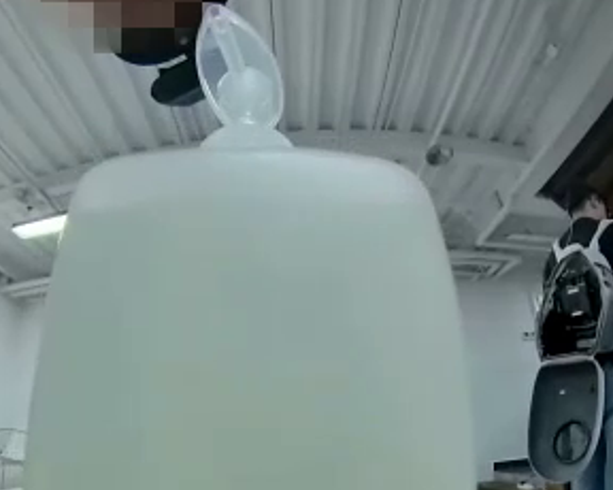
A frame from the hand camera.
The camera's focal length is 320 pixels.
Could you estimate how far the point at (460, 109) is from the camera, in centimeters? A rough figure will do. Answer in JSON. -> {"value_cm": 255}
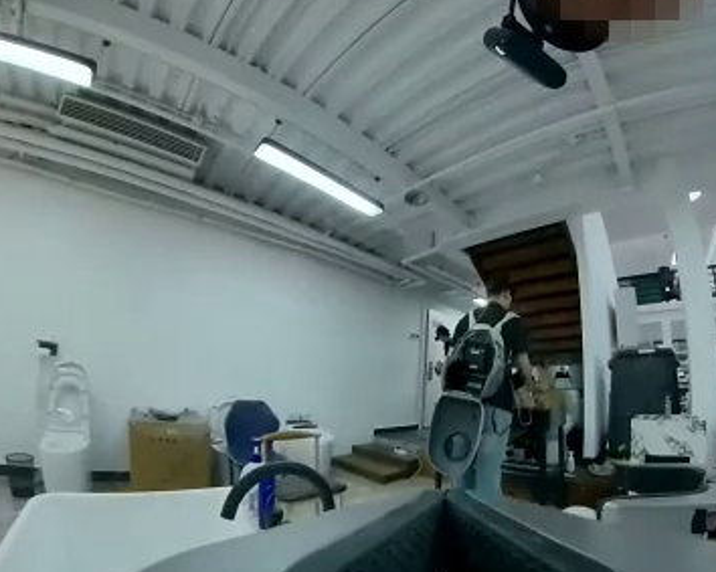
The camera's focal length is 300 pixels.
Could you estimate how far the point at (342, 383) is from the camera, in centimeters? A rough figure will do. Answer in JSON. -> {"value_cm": 385}
